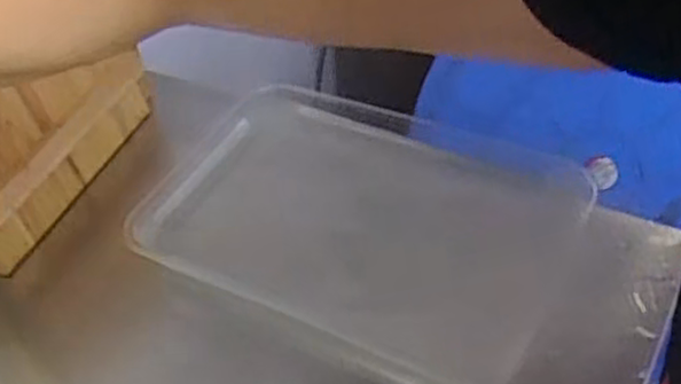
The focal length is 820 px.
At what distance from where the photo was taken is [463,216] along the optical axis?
851 mm

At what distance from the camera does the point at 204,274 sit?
795mm

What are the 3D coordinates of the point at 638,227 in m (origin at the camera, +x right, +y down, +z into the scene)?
(0.299, 0.036, 0.842)

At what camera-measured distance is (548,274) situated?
798mm

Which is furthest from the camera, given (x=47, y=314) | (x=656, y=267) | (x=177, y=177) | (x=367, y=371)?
(x=47, y=314)

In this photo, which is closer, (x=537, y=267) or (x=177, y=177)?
(x=537, y=267)

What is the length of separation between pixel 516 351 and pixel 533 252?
0.113m

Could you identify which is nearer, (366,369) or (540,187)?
(366,369)

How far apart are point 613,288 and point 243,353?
0.567 metres

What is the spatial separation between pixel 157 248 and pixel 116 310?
31.4cm

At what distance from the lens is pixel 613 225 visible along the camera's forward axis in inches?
33.04

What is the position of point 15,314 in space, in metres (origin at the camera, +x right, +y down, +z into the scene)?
(-0.409, 0.155, 1.016)

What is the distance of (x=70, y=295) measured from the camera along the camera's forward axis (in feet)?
3.417

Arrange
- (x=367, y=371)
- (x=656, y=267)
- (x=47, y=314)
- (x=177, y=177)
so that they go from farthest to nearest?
(x=47, y=314) > (x=177, y=177) > (x=656, y=267) > (x=367, y=371)

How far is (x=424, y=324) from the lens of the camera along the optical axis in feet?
2.510

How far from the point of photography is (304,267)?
2.643 ft

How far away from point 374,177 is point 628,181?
298mm

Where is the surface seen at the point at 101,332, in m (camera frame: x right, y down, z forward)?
(-0.319, 0.188, 1.083)

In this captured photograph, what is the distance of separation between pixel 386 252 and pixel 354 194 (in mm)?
89

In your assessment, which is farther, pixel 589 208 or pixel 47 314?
pixel 47 314

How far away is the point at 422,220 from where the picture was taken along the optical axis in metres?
0.849

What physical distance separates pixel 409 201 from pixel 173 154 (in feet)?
1.265

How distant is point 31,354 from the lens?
1046 millimetres
